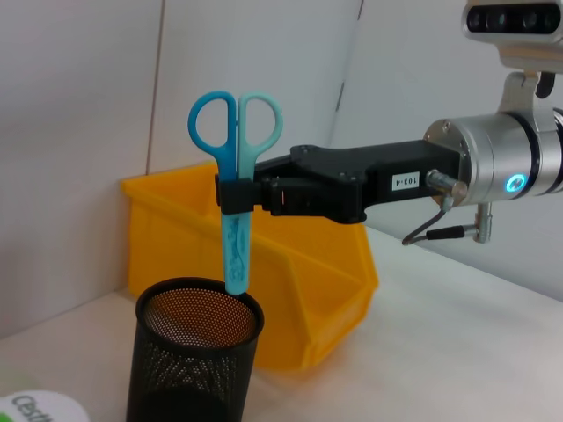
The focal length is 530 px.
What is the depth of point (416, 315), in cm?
60.8
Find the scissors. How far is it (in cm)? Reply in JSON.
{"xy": [235, 157], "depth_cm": 28.7}
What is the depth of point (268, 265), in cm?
42.1
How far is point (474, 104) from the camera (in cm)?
73.3
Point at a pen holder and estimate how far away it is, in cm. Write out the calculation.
Position in the image: (186, 364)
Edge pixels: (134, 347), (254, 357)
Span in the image = sqrt((254 - 134)^2 + (357 - 347)^2) = 120 px
Real span ≈ 7.5 cm
Distance = focal length * real span / span in the image = 530 * 7.5 / 120 = 33.1 cm
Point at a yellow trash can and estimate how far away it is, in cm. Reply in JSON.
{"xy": [313, 279], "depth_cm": 54.8}
